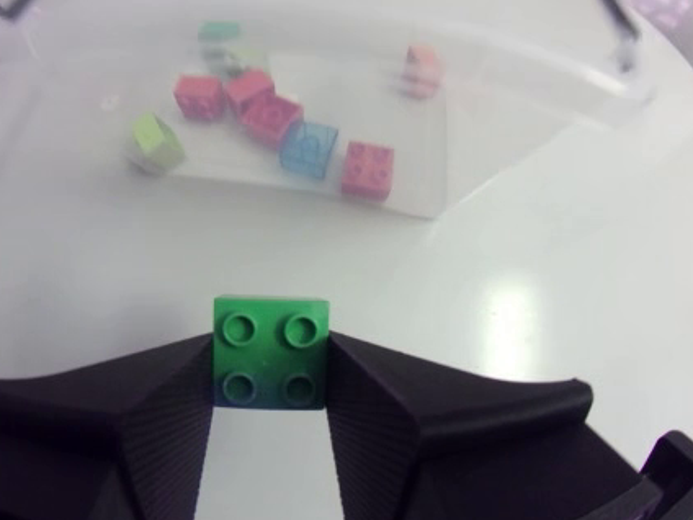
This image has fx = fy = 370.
**Please determine whether the green duplo brick at <272, 357> is closer to the camera than the spot at pixel <458, 322>. Reply YES or NO.**
YES.

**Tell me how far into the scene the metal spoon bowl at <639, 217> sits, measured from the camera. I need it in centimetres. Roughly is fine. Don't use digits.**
No metal spoon bowl visible.

**The spot at pixel <193, 427> nearer to the lens than the spot at pixel <352, 277>? Reply YES or NO.**
YES.

